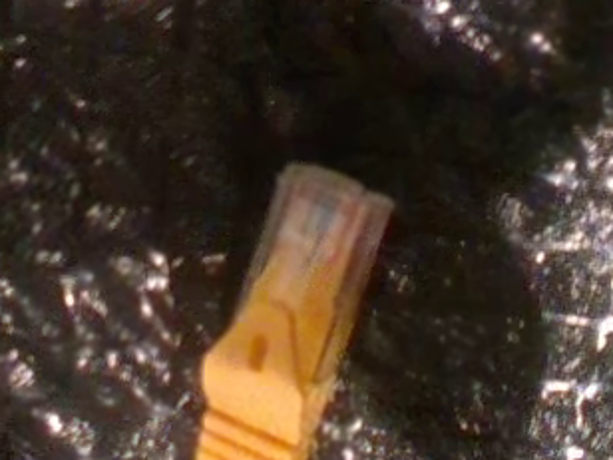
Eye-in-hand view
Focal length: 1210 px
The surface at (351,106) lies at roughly 5.1 inches from the camera.
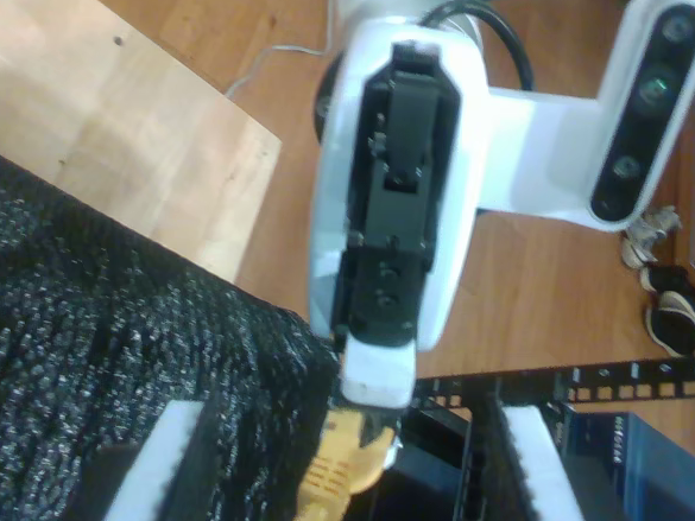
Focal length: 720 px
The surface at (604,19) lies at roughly 123.7 inches from the camera.
